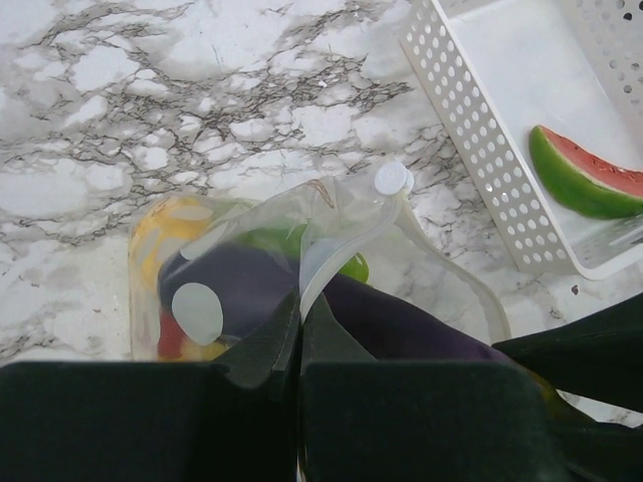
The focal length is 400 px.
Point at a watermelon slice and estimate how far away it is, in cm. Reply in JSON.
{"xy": [588, 185], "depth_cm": 35.9}
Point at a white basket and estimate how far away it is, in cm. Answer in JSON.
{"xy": [503, 67], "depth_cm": 40.8}
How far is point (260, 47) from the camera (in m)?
0.379
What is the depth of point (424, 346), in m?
0.162
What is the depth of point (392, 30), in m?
0.401
